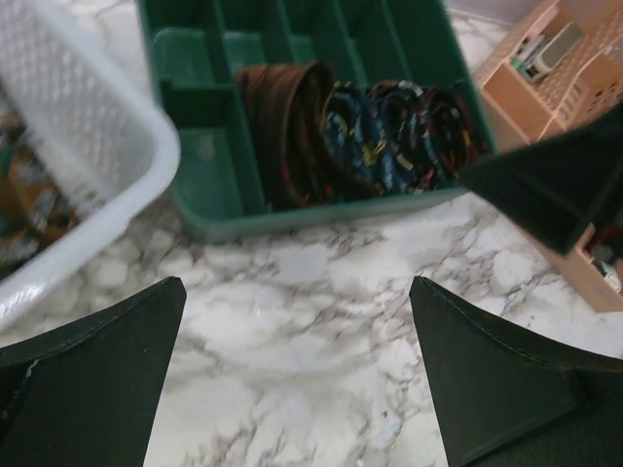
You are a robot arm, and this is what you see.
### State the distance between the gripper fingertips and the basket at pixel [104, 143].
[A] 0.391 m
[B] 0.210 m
[B]

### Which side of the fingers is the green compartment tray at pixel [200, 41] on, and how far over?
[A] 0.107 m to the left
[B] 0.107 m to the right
[A]

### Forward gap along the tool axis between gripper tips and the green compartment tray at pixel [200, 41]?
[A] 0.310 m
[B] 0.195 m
[A]

